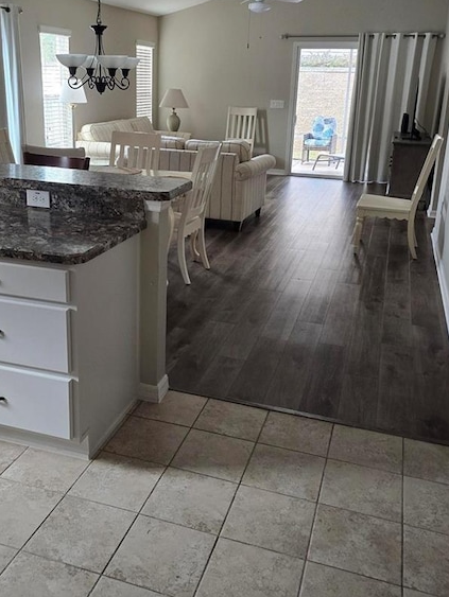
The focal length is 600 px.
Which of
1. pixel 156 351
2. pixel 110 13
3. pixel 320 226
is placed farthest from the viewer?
pixel 110 13

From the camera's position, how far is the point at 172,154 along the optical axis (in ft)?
17.6

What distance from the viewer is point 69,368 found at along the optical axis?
217cm

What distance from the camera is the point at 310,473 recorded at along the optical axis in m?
2.44

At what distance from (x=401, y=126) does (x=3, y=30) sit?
15.7 ft

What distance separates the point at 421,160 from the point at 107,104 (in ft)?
14.1

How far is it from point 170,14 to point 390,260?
21.4ft

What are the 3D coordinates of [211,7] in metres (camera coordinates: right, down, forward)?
(-0.20, -4.61, 9.27)

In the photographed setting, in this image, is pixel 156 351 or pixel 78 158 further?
pixel 78 158

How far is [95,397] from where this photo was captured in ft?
7.85

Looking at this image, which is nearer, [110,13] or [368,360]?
[368,360]

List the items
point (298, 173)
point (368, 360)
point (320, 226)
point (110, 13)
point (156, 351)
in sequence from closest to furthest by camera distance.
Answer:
point (156, 351) < point (368, 360) < point (320, 226) < point (110, 13) < point (298, 173)

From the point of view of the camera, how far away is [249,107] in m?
9.48

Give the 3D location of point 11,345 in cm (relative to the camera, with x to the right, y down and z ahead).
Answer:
(-79, 17, 221)

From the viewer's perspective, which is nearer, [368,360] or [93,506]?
[93,506]

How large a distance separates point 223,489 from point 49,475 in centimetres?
67

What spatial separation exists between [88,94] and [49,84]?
0.97 m

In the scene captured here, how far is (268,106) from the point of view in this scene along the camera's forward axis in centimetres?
943

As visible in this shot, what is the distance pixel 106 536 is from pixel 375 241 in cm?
437

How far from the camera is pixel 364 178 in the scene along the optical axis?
9.16 meters

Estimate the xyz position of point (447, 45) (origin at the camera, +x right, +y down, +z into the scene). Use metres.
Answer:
(2.78, -3.17, 7.53)

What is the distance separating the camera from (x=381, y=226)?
6.37m

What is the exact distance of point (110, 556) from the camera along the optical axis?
1.98 meters
